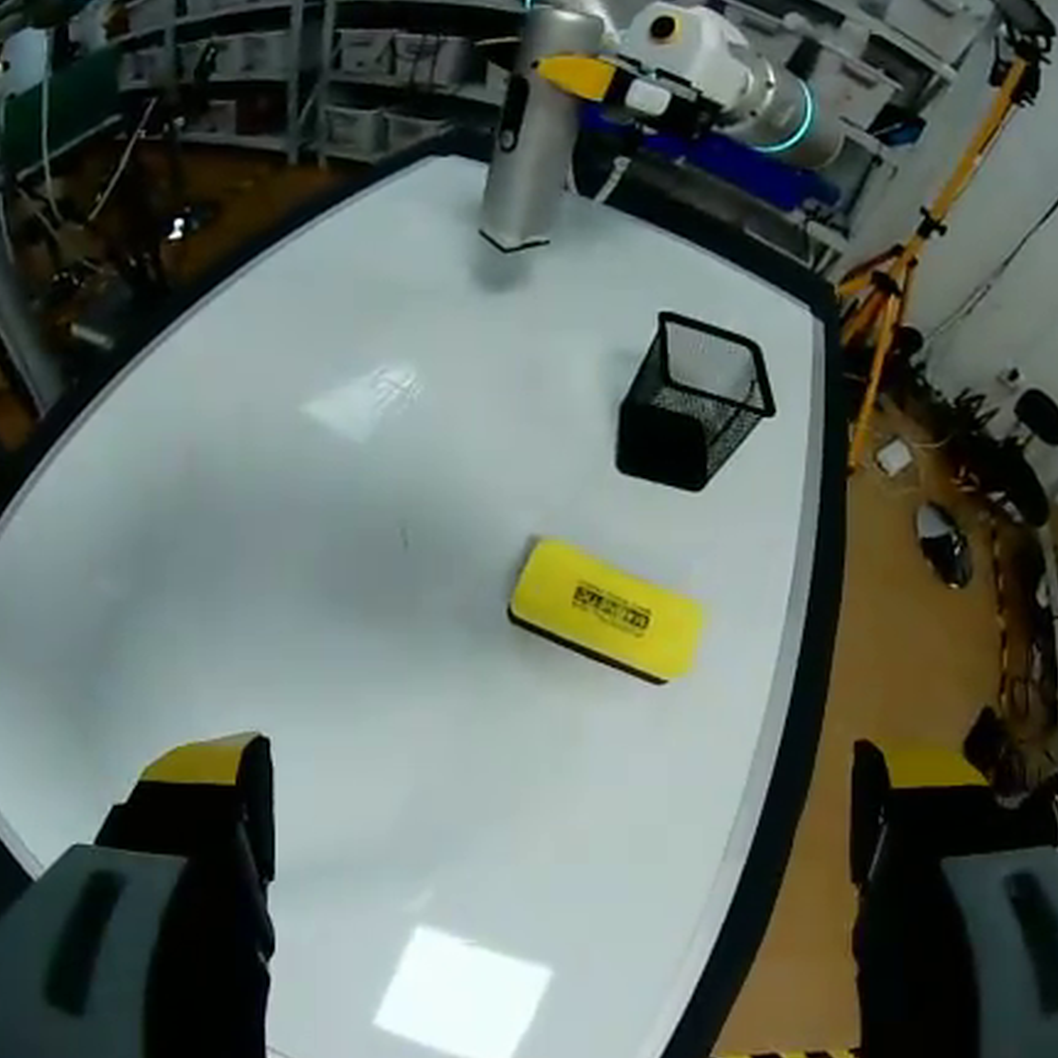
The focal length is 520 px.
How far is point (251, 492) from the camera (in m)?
0.30
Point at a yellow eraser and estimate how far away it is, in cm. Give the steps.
Pixel: (617, 619)
Edges: (521, 574), (693, 650)
Apparent size = sqrt((693 - 521)**2 + (650 - 574)**2) = 188 px
True size ~ 11.0 cm
Distance from the camera = focal length * true size / apparent size = 520 * 11.0 / 188 = 30.4 cm
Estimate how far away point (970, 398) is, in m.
2.02
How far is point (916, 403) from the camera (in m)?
2.06
